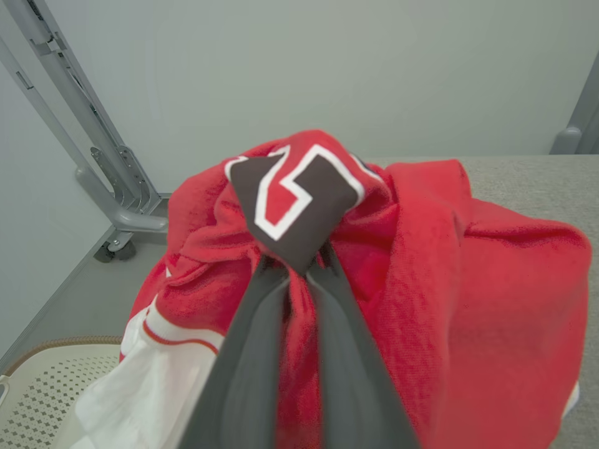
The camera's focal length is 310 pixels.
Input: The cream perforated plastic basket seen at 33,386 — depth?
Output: 0.493 m.
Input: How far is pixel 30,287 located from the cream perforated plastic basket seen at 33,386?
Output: 0.202 m.
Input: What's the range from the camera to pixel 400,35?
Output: 0.488 m.
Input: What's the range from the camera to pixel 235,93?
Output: 0.612 m.
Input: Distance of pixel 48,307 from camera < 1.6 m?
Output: Yes.
